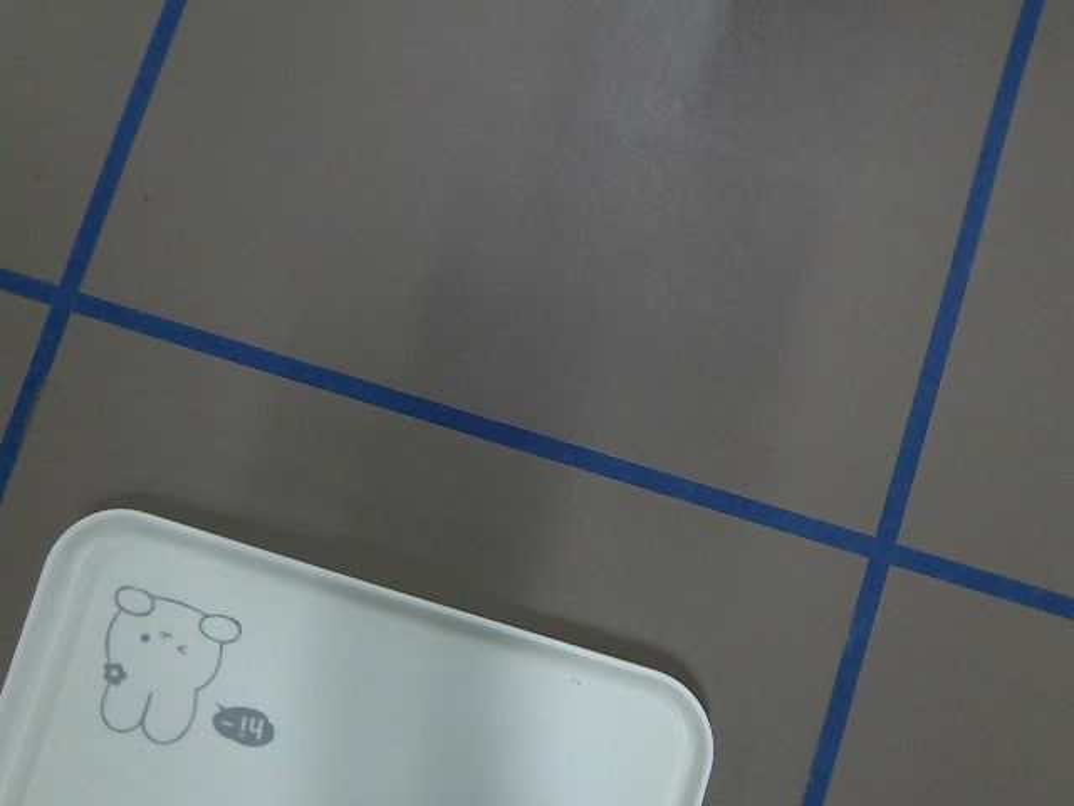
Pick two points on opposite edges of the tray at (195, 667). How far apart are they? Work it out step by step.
Actual size ≈ 27.2 cm
Opposite edges: (14, 658), (615, 658)
Size in the image = 615 − 14 = 601 px
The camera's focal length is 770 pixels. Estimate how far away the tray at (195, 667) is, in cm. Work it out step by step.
Depth = focal length × actual size ÷ size in the image = 770 × 27.2 ÷ 601 = 34.8 cm
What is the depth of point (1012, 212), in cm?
37.4
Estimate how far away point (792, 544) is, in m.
0.362
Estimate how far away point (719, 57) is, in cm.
37.9
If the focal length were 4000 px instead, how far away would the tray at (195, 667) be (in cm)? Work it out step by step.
Depth = focal length × actual size ÷ size in the image = 4000 × 27.2 ÷ 601 = 181.0 cm
